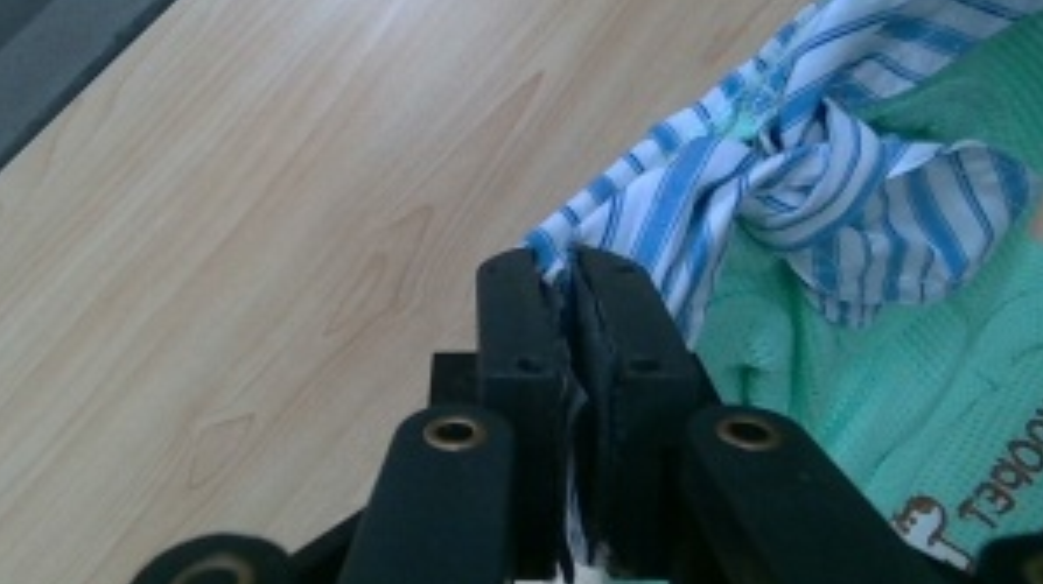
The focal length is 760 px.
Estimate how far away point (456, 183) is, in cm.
28.9
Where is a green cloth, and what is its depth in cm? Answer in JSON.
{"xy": [1009, 414], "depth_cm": 21.0}
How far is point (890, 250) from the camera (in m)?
0.11
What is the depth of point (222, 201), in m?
0.31
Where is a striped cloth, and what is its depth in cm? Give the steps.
Position in the image: (887, 211)
Opposite edges: (767, 42), (975, 269)
Size in pixels = sqrt((975 - 767)**2 + (269 - 42)**2) = 308 px
Real size ~ 4.9 cm
Depth = focal length * real size / size in pixels = 760 * 4.9 / 308 = 12.1 cm
